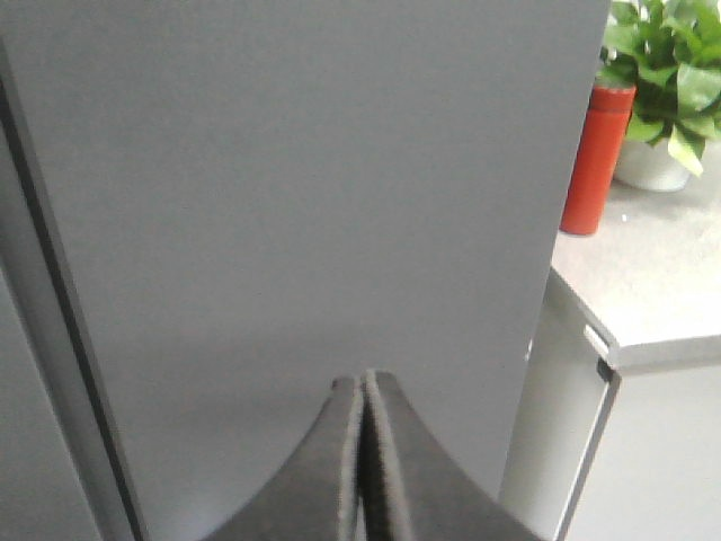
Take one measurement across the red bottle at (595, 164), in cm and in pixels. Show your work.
Real size ≈ 22.5 cm
Edges: (578, 234), (615, 88)
Size in pixels = √((615 − 578)² + (234 − 88)²) = 151 px
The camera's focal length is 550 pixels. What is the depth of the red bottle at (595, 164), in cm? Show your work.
Depth = focal length × real size ÷ size in pixels = 550 × 22.5 ÷ 151 = 82.0 cm
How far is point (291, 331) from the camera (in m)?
0.546
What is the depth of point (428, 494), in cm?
7.2
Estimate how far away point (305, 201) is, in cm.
47.9
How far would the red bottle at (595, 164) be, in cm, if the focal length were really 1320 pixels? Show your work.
Depth = focal length × real size ÷ size in pixels = 1320 × 22.5 ÷ 151 = 196.7 cm
